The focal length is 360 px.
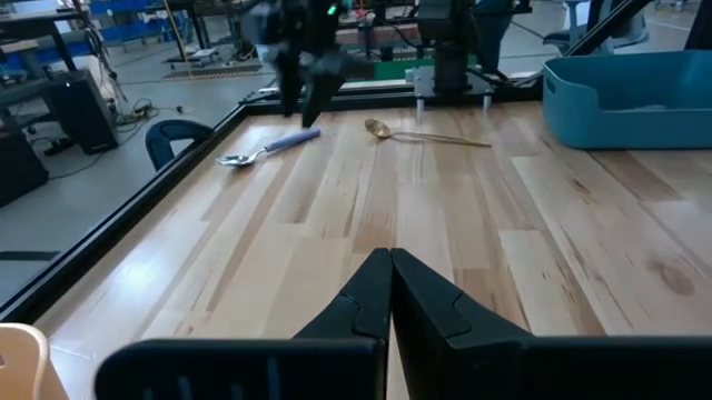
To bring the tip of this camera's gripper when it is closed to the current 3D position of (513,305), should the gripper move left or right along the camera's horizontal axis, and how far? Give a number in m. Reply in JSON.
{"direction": "right", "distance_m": 0.097}

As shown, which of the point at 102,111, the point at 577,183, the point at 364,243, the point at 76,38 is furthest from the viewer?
the point at 76,38

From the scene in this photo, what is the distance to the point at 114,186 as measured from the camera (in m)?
2.519

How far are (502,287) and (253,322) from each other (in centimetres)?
18.3

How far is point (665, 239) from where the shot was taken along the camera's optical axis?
11.36 inches

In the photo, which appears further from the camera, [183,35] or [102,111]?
[183,35]

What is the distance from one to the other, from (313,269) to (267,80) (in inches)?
183.90

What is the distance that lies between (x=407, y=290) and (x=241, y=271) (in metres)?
0.254

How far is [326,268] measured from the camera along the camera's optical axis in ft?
0.980

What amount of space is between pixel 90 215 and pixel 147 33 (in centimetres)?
435.2

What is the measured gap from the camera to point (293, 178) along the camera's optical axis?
17.34 inches

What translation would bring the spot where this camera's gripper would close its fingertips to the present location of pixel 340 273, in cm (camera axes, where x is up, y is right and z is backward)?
(-3.8, -2.4, -18.2)

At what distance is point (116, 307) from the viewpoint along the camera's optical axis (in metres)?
0.282

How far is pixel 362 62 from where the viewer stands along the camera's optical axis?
370 millimetres

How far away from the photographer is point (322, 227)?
1.145 feet

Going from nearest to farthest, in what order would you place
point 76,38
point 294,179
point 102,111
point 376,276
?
point 376,276
point 294,179
point 102,111
point 76,38

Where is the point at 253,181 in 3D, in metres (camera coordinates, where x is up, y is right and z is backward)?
(0.026, -0.129, -0.442)

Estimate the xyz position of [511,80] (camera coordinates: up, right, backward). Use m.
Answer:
(0.210, 0.261, -0.612)

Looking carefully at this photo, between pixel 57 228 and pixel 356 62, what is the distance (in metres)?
2.506

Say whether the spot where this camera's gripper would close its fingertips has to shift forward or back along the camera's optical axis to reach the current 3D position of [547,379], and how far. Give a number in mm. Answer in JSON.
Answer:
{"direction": "back", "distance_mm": 74}

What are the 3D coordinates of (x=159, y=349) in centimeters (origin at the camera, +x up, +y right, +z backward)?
(-1.4, -1.9, -3.4)

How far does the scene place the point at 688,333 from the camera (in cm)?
21.8

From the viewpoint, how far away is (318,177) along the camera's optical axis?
17.21 inches

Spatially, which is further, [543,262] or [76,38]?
[76,38]

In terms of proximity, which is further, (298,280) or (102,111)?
(102,111)

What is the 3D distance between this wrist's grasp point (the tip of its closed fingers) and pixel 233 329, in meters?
0.188

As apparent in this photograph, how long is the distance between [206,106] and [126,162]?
3.542ft
